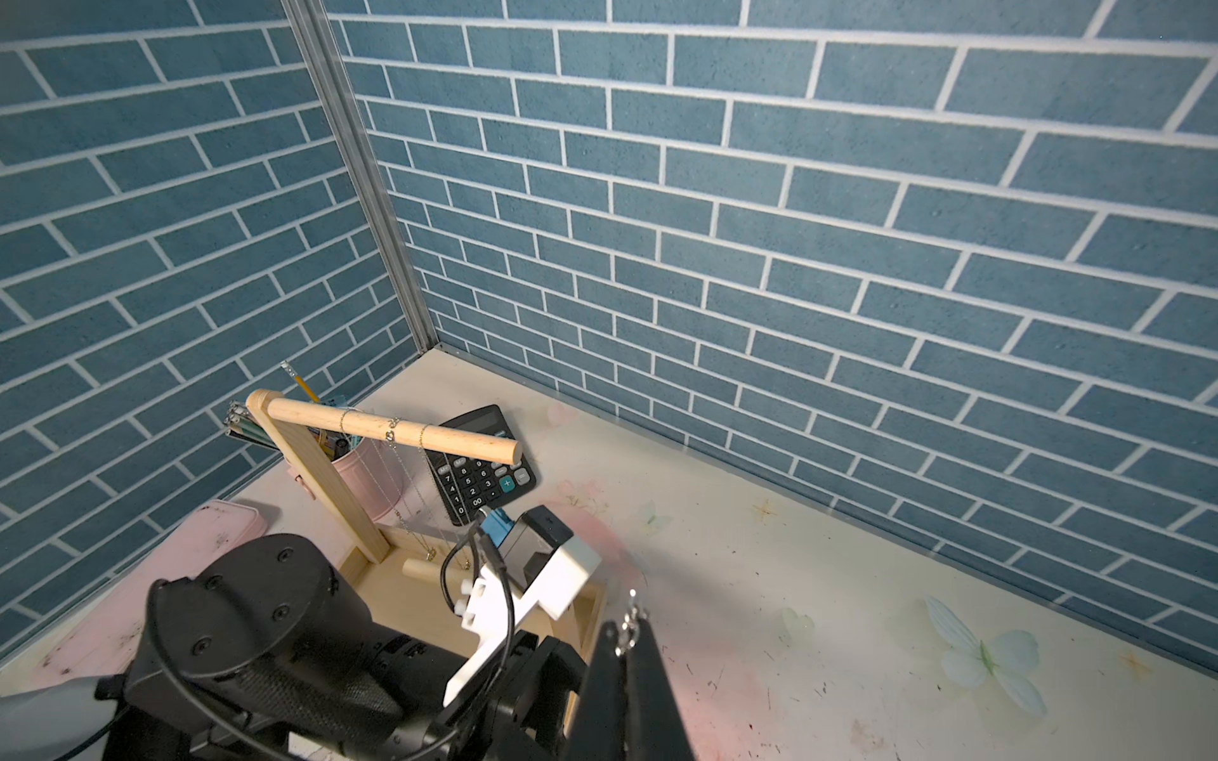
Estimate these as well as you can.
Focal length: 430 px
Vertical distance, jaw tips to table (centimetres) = 40
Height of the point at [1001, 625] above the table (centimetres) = 0
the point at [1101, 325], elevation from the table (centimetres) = 31
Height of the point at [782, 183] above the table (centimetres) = 36
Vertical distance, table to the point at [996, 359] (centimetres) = 26
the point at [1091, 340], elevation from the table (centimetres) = 29
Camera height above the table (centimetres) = 50
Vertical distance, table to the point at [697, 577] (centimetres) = 0
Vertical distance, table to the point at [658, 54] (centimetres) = 45
